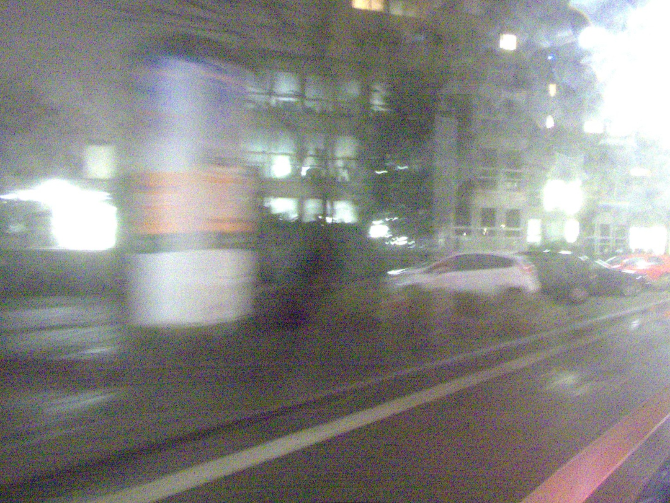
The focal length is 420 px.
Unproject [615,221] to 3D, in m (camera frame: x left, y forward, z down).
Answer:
(-26.67, 38.40, -2.78)

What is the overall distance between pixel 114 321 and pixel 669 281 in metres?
19.0

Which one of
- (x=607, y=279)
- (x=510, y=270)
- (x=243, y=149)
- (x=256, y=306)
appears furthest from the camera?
(x=607, y=279)

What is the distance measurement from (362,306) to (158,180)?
401 centimetres

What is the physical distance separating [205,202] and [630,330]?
8.06 metres

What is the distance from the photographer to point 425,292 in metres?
8.28

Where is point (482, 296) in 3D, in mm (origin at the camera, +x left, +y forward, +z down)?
(-3017, 8371, 888)

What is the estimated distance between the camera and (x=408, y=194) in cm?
1448

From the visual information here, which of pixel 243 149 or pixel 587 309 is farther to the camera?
pixel 587 309

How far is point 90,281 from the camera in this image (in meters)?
12.4

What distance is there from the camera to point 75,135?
8.59 meters

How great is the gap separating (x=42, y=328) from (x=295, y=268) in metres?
6.98

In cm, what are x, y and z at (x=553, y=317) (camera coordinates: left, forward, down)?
(-437, 815, 128)

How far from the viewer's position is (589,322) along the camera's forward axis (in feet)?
28.6

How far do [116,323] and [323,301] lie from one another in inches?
143

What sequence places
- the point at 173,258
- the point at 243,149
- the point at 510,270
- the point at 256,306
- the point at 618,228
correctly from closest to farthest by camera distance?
the point at 173,258, the point at 243,149, the point at 256,306, the point at 510,270, the point at 618,228

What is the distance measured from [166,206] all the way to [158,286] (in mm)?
1082

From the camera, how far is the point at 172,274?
5793 millimetres

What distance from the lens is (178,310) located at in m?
5.79

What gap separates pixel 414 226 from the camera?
14820mm

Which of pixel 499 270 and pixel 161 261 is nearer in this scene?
pixel 161 261

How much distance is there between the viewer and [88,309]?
8769 millimetres

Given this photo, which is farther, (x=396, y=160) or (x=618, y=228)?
(x=618, y=228)
